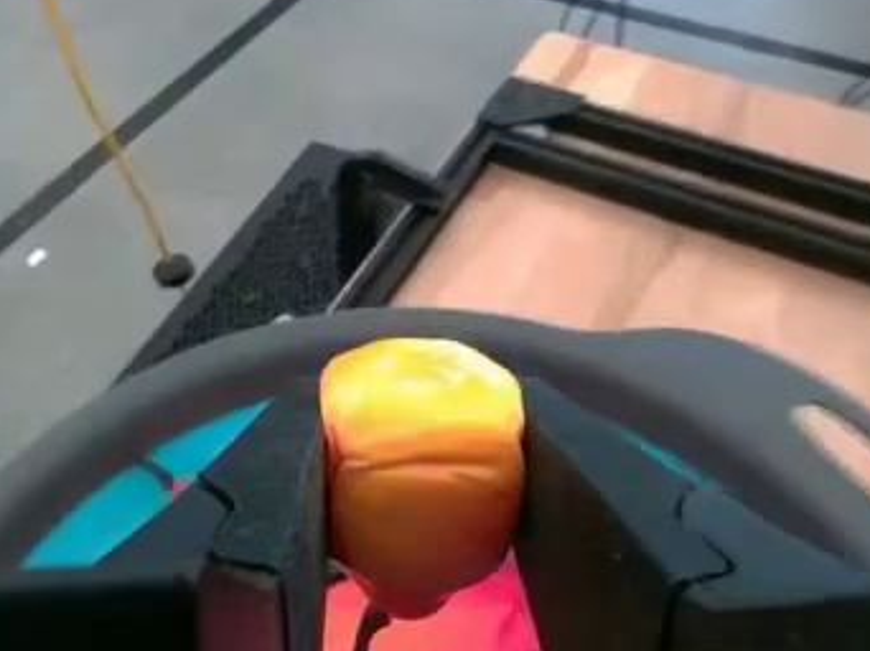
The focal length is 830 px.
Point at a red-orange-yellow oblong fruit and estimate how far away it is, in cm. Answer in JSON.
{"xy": [418, 395], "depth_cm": 9.2}
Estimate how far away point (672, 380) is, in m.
0.178
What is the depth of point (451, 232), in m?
0.539
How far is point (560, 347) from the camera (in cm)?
18.6
